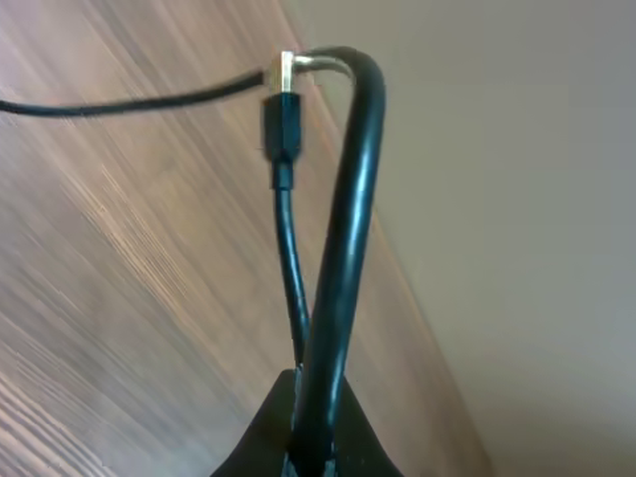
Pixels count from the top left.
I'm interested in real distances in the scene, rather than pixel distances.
Based on this photo, what's the distance between the point at [186, 435] and the point at [72, 302]?
I'd say 16.4 cm.
What depth would a depth sensor at the camera report for the point at [382, 184]?
About 67.7 cm from the camera.
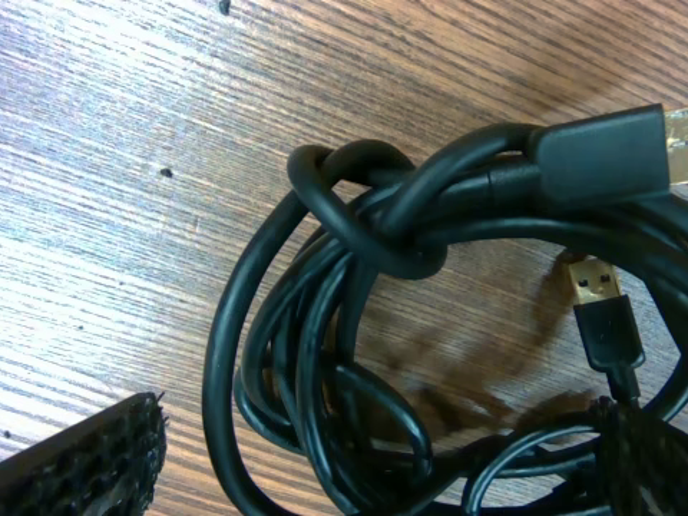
Based on this photo, what's the distance between the knot located at [387, 215] and the point at [3, 440]?
I'd say 15.3 cm.
What depth would a depth sensor at the camera report for the knot located at [387, 215]?
About 9.3 cm from the camera.
